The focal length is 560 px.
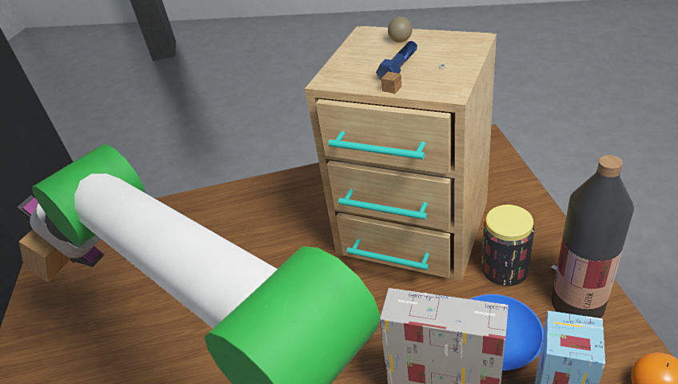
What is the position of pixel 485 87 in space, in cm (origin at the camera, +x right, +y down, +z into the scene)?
(24.7, -17.6, 94.2)

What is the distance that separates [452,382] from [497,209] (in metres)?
0.328

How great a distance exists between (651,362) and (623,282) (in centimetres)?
110.8

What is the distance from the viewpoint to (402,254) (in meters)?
1.043

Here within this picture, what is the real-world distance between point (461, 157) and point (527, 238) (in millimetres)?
209

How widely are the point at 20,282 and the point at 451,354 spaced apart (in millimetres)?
942

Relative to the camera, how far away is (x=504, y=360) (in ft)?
2.979

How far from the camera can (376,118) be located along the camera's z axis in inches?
34.01

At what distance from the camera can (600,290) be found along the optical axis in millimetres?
890

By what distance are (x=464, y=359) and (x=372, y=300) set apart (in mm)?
381

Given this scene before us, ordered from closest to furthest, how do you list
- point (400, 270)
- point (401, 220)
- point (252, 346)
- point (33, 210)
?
point (252, 346) → point (33, 210) → point (401, 220) → point (400, 270)

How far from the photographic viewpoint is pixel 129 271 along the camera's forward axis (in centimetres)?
118.0

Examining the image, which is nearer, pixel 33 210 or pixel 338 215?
pixel 33 210

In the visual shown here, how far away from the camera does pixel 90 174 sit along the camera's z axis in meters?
0.721

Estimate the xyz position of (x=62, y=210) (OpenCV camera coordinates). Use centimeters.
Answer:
(-34.2, 2.3, 69.3)

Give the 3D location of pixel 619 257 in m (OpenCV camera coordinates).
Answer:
(0.429, 0.100, 0.857)

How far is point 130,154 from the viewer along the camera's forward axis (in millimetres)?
2764

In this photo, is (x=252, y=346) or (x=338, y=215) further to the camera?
(x=338, y=215)

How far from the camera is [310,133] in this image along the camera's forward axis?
8.862 ft

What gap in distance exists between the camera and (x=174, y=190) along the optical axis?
249.3cm

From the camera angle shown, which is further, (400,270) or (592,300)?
(400,270)

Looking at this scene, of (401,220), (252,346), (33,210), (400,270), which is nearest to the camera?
(252,346)

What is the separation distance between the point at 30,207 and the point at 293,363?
0.647m
